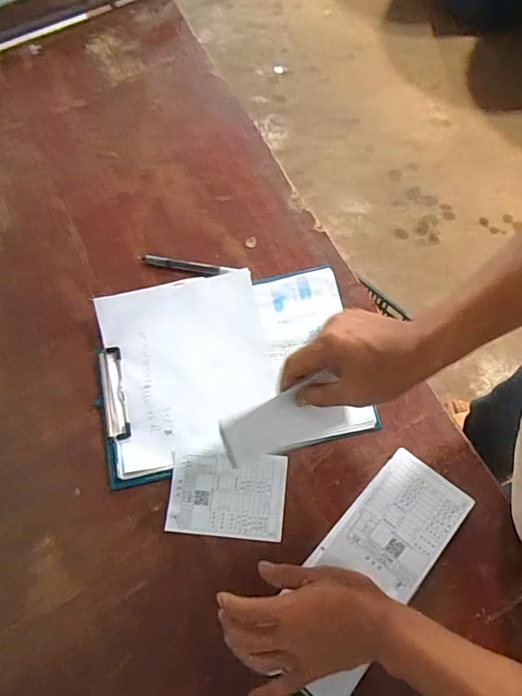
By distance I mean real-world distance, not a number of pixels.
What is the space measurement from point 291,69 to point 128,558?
180.3cm

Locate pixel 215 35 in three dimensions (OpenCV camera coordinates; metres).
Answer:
(-0.163, -1.119, 1.823)

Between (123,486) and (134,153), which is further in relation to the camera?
(134,153)

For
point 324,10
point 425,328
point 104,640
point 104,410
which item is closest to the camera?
point 425,328

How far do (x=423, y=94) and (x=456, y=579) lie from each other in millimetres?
1701

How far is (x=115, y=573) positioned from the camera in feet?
1.584

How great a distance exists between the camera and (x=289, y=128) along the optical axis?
168.5 centimetres

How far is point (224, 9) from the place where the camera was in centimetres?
188.2

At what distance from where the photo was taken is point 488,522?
1.573 ft

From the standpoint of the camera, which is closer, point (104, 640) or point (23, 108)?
point (104, 640)

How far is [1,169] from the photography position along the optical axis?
0.705 m

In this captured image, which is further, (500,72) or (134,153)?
(500,72)

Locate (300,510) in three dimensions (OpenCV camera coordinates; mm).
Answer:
(43, 181, 504)

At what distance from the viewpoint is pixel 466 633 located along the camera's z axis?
0.438 meters

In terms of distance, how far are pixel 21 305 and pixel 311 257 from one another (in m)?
0.382

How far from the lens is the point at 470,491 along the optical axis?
0.494 m

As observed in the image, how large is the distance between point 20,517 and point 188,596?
0.206 metres

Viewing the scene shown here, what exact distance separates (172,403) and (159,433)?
39 millimetres

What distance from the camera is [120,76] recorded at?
782 millimetres

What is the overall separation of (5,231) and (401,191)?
4.092 ft

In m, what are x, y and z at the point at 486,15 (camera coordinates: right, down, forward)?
(0.784, -1.142, 1.736)

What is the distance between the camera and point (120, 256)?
64.3 centimetres

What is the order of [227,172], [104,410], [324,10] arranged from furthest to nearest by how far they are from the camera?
1. [324,10]
2. [227,172]
3. [104,410]
